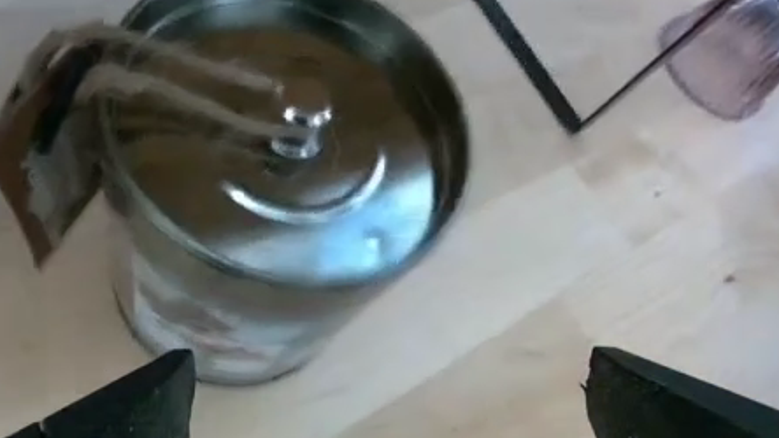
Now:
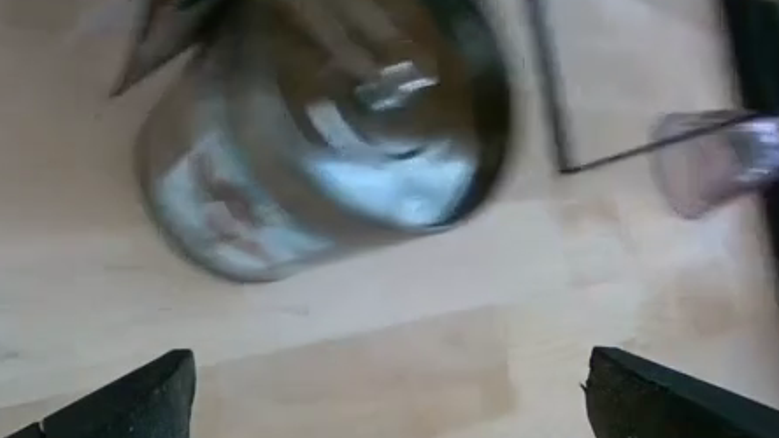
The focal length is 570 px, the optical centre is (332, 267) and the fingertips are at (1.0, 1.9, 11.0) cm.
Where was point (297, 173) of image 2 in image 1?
[229, 271]
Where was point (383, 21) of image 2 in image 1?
[254, 73]
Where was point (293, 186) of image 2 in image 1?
[231, 285]
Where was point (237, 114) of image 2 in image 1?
[143, 240]
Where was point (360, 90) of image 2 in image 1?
[276, 145]
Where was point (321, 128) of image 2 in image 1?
[251, 206]
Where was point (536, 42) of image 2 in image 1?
[485, 15]
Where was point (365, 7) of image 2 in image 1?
[233, 66]
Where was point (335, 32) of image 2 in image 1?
[208, 106]
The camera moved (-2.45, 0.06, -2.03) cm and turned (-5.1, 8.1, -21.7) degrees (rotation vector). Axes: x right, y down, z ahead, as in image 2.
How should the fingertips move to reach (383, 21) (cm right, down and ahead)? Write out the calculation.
Match in image 1: (254, 73)
Lens distortion: small
Corrected for the turn = (254, 73) rotated by (5.1, -8.1, 21.7) degrees = (260, -21)
Shift in x = 260 - 383 = -123 px
Pixels from centre = 260 - 332 = -72 px
Depth = (focal length * move right - pixels from centre * move ahead) / shift = (570 * (-2.45) - (-72) * (-2.03)) / (-123) = (-1396.5 - 146.16) / (-123) = -1542.66 / (-123) = 12.5 cm
Right of the camera = (x - centre x) * depth / focal length = (383 - 332) * 12.5 / 570 = 1.1 cm
Down from the camera = (y - centre y) * depth / focal length = (21 - 267) * 12.5 / 570 = -5.4 cm
Offset = (right, down, depth) - fingertips = (1.1, -5.4, 12.5) - (1.0, 1.9, 11.0) = (0.1, -7.3, 1.5) cm
Is that point where the fingertips would close? no
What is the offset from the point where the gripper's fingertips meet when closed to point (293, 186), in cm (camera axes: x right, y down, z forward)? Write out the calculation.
Match in image 1: (231, 285)
Lens distortion: small
Corrected for the turn = (231, 285) rotated by (5.1, -8.1, 21.7) degrees = (157, 179)
Shift in x = 157 - 293 = -136 px
Pixels from centre = 157 - 332 = -175 px
Depth = (focal length * move right - pixels from centre * move ahead) / shift = (570 * (-2.45) - (-175) * (-2.03)) / (-136) = (-1396.5 - 355.25) / (-136) = -1751.75 / (-136) = 12.9 cm
Right of the camera = (x - centre x) * depth / focal length = (293 - 332) * 12.9 / 570 = -0.9 cm
Down from the camera = (y - centre y) * depth / focal length = (186 - 267) * 12.9 / 570 = -1.8 cm
Offset = (right, down, depth) - fingertips = (-0.9, -1.8, 12.9) - (1.0, 1.9, 11.0) = (-1.9, -3.7, 1.9) cm
Is that point where the fingertips would close? no
